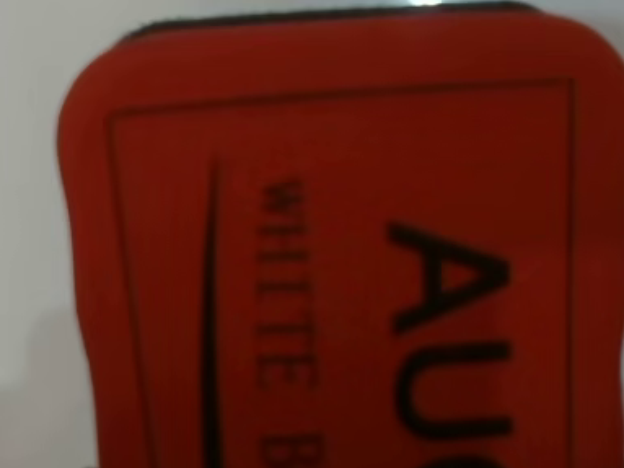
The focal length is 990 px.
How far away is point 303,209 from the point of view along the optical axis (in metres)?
0.10

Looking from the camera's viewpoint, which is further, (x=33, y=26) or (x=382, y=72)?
(x=33, y=26)

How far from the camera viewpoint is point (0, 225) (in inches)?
8.55

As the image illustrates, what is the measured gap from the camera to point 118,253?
0.10m

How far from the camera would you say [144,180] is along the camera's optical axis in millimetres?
96

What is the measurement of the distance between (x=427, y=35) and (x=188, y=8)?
0.402 ft

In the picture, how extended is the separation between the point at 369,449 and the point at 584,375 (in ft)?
0.08

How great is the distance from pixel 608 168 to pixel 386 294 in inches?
0.97

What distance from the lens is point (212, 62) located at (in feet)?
0.31

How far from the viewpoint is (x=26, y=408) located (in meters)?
0.23

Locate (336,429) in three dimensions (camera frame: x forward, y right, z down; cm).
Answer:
(10.1, 0.3, 2.0)

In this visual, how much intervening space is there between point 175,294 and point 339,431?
2.2cm

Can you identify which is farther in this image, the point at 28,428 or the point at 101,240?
the point at 28,428

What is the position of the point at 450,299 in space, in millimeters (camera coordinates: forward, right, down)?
(98, 14, 6)

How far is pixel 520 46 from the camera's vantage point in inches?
3.67

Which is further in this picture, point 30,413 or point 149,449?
point 30,413

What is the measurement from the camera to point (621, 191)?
9.6 cm

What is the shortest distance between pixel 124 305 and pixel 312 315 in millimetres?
19

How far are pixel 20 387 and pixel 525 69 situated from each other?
165mm

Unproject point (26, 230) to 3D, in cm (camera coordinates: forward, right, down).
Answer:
(21.7, -6.1, -0.1)

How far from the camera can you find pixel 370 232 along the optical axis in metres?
0.10
